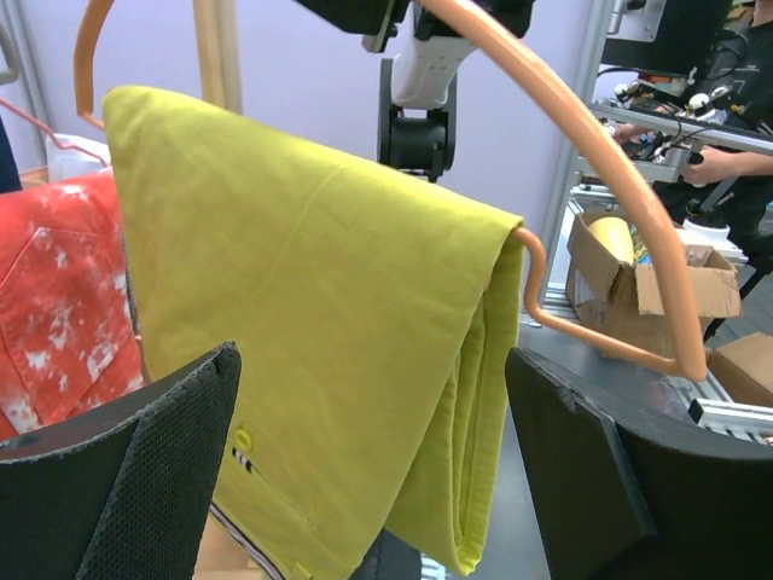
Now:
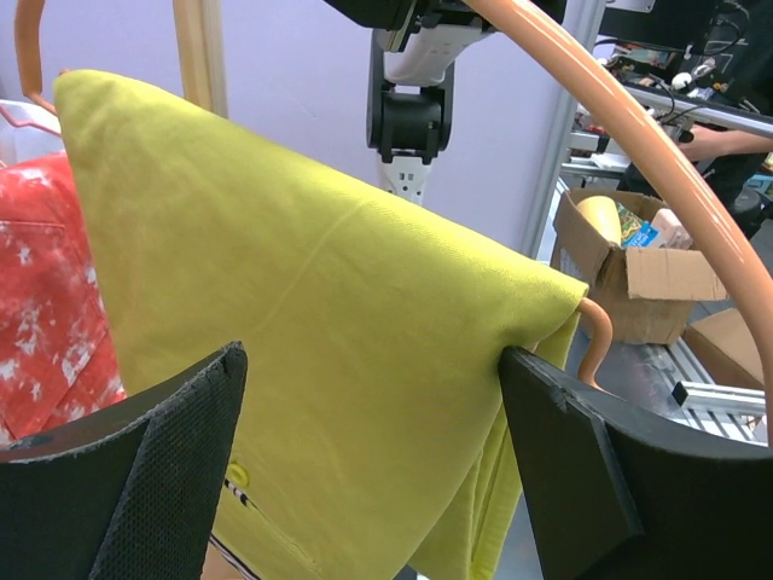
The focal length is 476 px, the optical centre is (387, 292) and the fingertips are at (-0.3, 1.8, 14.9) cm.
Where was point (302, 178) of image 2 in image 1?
[297, 151]
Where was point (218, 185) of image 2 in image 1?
[229, 164]
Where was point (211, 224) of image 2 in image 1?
[224, 197]
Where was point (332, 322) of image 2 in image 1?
[320, 271]
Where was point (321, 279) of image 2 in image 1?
[311, 234]
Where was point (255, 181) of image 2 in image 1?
[259, 157]
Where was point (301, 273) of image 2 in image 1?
[294, 231]
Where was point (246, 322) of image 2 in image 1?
[251, 284]
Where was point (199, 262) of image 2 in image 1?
[213, 233]
